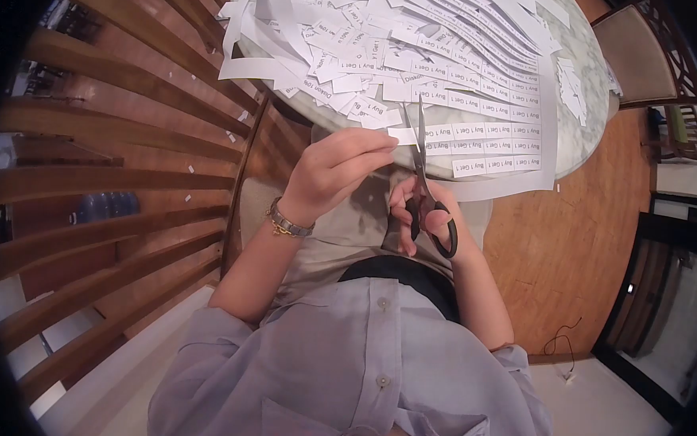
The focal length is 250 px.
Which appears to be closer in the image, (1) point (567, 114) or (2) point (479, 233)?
(1) point (567, 114)

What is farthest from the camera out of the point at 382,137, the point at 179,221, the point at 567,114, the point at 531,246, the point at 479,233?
the point at 531,246

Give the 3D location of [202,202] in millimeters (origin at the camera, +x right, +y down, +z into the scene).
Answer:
(-754, -84, 1105)

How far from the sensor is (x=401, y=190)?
0.784ft

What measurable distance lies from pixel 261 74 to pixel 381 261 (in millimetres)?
272

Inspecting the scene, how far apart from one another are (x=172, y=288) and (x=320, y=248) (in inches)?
26.71

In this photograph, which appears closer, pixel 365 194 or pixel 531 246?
pixel 365 194

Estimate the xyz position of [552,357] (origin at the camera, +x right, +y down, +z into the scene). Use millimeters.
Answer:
(1297, 890, 947)

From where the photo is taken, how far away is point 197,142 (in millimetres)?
598

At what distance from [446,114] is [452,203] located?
0.309 feet

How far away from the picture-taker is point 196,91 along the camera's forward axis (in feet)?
3.15

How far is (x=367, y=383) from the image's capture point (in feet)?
0.53

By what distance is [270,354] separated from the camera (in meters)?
0.17

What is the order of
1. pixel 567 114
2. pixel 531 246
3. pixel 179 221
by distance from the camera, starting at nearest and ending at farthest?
pixel 567 114
pixel 179 221
pixel 531 246

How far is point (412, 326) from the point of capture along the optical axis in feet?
0.71

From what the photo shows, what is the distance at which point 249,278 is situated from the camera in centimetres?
24.0

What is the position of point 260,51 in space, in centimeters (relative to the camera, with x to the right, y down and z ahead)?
(-10.3, -19.3, 22.2)

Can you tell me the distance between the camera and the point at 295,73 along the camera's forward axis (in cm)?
22.2

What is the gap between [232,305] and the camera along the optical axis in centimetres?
24.2

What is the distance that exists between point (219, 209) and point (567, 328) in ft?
6.75

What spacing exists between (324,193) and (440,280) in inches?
9.35

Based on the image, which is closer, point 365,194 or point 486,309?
point 486,309

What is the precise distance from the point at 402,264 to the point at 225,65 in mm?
355
